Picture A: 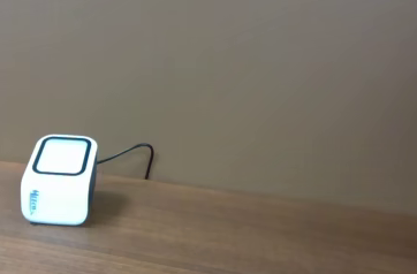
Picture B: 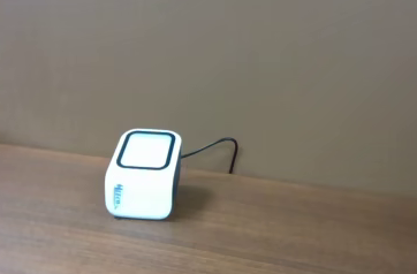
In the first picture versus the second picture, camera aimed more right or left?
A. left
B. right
B
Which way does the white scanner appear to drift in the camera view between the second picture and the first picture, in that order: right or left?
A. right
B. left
B
